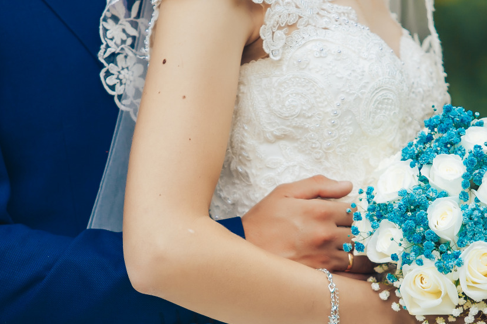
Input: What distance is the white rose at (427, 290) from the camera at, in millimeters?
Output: Approximately 752mm.
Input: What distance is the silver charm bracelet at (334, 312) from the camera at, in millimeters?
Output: Approximately 784mm.
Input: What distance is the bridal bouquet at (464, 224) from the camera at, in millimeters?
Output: Approximately 750mm.
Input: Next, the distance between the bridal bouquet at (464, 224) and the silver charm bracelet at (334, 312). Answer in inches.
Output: Approximately 5.3in.
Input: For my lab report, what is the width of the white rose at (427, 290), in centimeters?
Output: Approximately 5.0cm.
